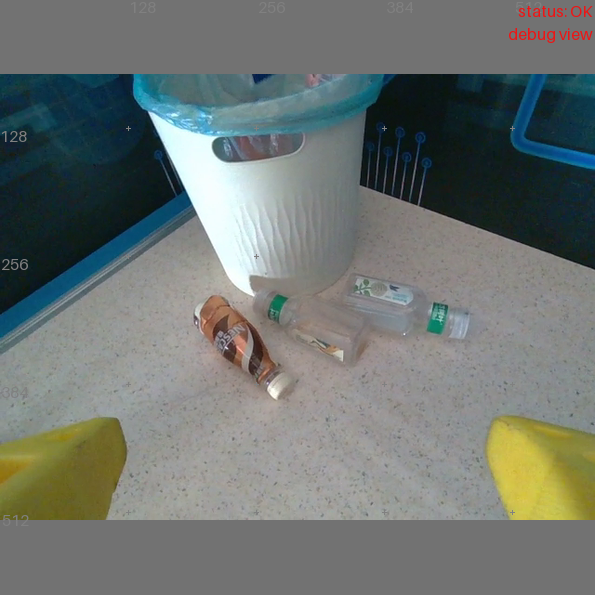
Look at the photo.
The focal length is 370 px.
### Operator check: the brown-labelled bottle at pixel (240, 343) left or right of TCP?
left

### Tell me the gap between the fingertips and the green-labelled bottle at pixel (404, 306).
391 mm

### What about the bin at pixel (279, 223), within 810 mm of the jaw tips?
yep

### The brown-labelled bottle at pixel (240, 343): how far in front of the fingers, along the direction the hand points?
316 mm

